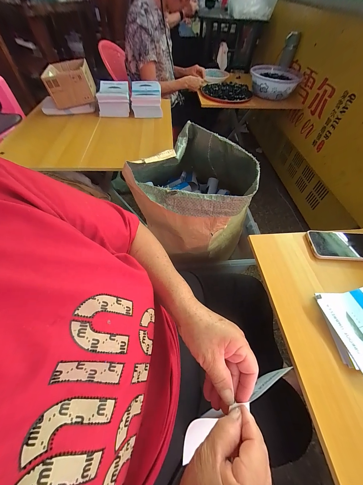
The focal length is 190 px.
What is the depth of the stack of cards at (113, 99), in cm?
80.2
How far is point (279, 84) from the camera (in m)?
1.085
